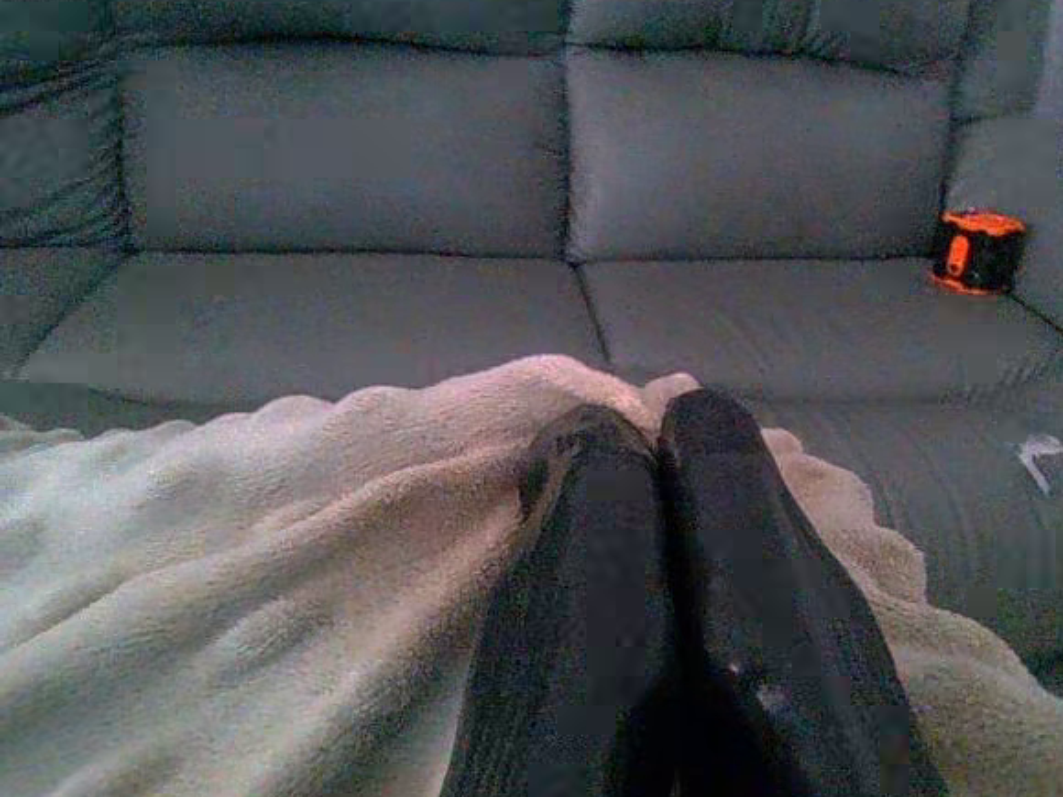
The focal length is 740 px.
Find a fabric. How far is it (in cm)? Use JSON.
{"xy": [206, 328], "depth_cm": 77.1}
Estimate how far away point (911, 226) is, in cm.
108.5
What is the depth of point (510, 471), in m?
0.102
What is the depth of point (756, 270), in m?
0.988
